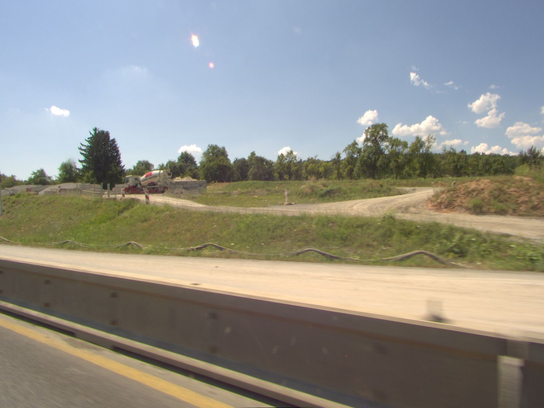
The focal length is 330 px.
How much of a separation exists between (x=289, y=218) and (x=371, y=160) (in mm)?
63935

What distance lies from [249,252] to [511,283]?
31.8 ft

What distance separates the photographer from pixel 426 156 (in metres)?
68.2

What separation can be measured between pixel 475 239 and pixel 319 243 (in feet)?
19.7

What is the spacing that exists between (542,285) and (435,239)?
5663 mm

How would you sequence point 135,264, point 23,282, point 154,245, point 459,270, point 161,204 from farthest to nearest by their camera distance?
point 161,204 > point 154,245 > point 135,264 > point 459,270 > point 23,282

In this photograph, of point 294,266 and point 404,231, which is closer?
point 294,266

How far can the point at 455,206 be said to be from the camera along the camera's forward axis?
19.1 meters

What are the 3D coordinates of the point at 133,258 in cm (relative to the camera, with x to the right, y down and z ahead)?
(-484, 184, 1170)

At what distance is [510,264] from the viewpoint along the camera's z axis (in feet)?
35.6

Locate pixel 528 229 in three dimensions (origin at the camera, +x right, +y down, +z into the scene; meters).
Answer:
(10.40, 1.00, 13.35)

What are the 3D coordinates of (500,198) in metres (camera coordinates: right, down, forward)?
(12.44, -0.30, 18.01)

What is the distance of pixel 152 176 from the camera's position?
55120 millimetres

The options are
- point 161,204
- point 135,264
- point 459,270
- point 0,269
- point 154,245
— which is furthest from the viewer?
point 161,204

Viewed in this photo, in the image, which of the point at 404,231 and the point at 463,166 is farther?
the point at 463,166

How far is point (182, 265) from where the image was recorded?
993cm

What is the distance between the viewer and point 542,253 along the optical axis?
10068mm

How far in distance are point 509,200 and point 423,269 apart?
482 inches

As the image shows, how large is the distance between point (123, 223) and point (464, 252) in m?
20.4

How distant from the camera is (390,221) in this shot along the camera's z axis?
14.6 meters

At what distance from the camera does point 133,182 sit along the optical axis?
56.9 metres

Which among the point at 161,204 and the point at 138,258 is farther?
the point at 161,204

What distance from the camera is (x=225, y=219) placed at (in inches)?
746
